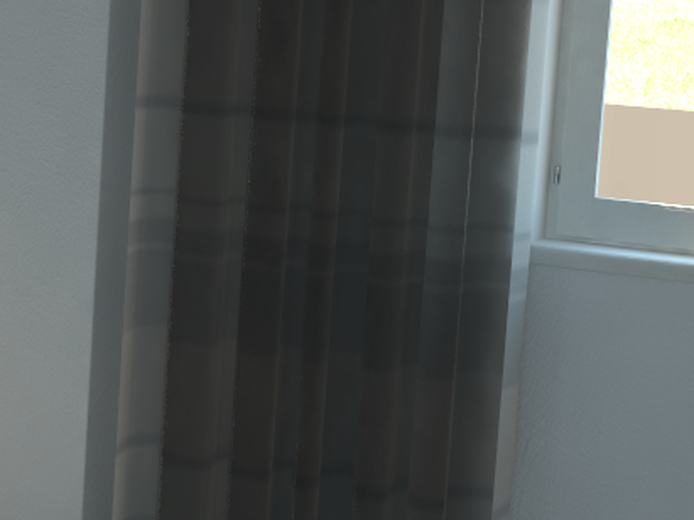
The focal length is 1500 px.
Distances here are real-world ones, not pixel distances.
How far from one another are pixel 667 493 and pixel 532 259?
477mm

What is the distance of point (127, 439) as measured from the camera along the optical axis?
297cm

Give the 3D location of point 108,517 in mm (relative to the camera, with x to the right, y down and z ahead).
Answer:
(-466, 508, 3064)

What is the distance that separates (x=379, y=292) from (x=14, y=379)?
0.80 meters

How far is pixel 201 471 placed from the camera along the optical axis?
2.85 metres

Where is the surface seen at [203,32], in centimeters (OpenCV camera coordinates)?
(-26, -41, 275)

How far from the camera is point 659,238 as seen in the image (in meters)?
2.67

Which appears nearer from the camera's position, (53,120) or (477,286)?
(477,286)

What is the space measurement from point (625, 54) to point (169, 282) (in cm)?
98

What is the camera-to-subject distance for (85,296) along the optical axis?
292 cm

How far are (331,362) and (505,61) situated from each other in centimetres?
65

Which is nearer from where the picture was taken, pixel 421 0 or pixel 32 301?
pixel 421 0

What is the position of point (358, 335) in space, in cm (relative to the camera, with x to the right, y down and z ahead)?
(2, 14, 282)

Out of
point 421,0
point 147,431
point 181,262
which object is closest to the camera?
point 421,0

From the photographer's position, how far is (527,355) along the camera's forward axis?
8.84 feet

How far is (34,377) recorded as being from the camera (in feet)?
9.81

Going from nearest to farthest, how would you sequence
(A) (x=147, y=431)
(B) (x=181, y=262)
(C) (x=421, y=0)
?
(C) (x=421, y=0) < (B) (x=181, y=262) < (A) (x=147, y=431)

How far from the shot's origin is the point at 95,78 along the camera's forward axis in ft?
9.40

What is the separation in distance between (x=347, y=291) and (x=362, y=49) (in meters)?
0.45

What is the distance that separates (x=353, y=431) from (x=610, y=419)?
50cm

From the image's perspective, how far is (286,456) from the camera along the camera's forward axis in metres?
2.87

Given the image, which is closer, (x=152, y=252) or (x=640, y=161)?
(x=640, y=161)

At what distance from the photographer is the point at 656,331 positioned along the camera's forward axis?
8.51 ft
